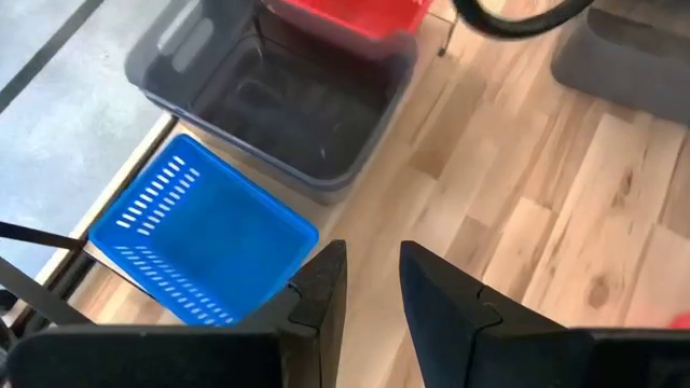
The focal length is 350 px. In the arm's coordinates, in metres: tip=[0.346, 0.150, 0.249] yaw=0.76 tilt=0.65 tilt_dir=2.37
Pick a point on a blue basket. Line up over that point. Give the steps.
Blue basket: pixel (205, 238)
Going straight down, the gripper lands at: (365, 291)
Gap right in the image ≈ -0.155 m
Gap up in the image ≈ 0.046 m
Image right, in the arm's axes = (cos(yaw), sin(yaw)) = (cos(0.76), sin(0.76)) = (0.725, 0.689)
Image up, in the arm's axes = (-sin(yaw), cos(yaw)) = (-0.689, 0.725)
Move = gap right × image right + gap up × image up = -0.155 × (0.725, 0.689) + 0.046 × (-0.689, 0.725) = (-0.144, -0.073) m
Goal = tip + move = (0.346, 0.150) + (-0.144, -0.073) = (0.202, 0.077) m
Distance to move = √((-0.144)² + (-0.073)²) = 0.161 m
Lined up before moving (within 0.02 m)? 0.161 ≥ 0.02, so no
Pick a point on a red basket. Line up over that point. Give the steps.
Red basket: pixel (377, 22)
Going straight down, the gripper lands at: (365, 291)
Gap right in the image ≈ 0.017 m
Gap up in the image ≈ 0.301 m
Image right, in the arm's axes = (cos(yaw), sin(yaw)) = (cos(0.76), sin(0.76)) = (0.725, 0.689)
Image up, in the arm's axes = (-sin(yaw), cos(yaw)) = (-0.689, 0.725)
Move = gap right × image right + gap up × image up = 0.017 × (0.725, 0.689) + 0.301 × (-0.689, 0.725) = (-0.195, 0.230) m
Goal = tip + move = (0.346, 0.150) + (-0.195, 0.230) = (0.151, 0.380) m
Distance to move = √((-0.195)² + 0.230²) = 0.302 m
Lined up before moving (within 0.02 m)? 0.302 ≥ 0.02, so no
